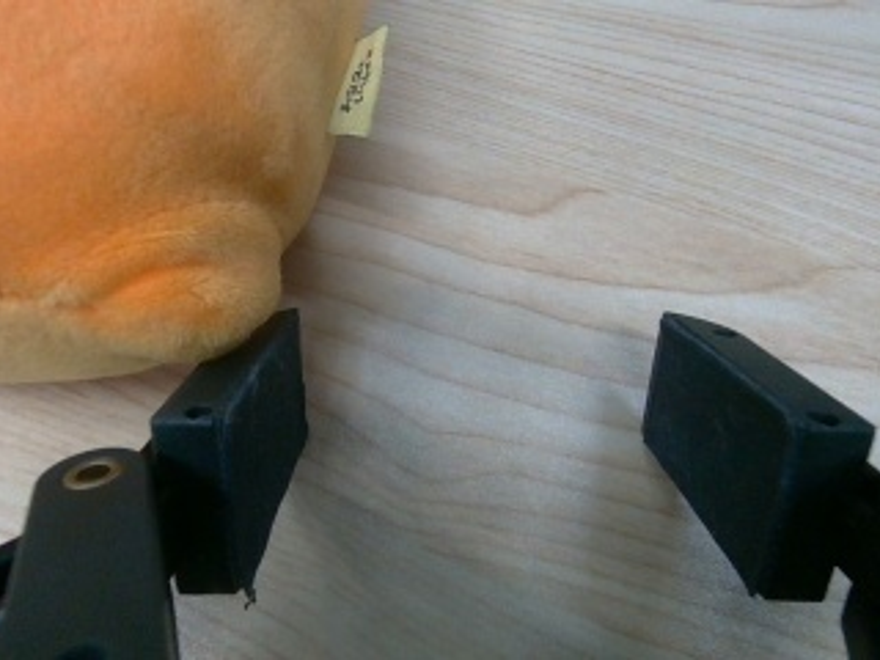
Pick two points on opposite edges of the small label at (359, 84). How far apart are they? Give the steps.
Actual size ≈ 1.7 cm
Edges: (349, 134), (369, 37)
Size in the image = √((369 − 349)² + (134 − 37)²) = 99 px
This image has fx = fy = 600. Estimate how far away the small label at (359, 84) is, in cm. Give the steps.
Distance = focal length × actual size / size in the image = 600 × 1.7 / 99 = 10.3 cm
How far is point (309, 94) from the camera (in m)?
0.089
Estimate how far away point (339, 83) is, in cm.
10.2
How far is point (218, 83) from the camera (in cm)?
7.2
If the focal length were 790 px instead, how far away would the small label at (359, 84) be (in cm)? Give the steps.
Distance = focal length × actual size / size in the image = 790 × 1.7 / 99 = 13.6 cm
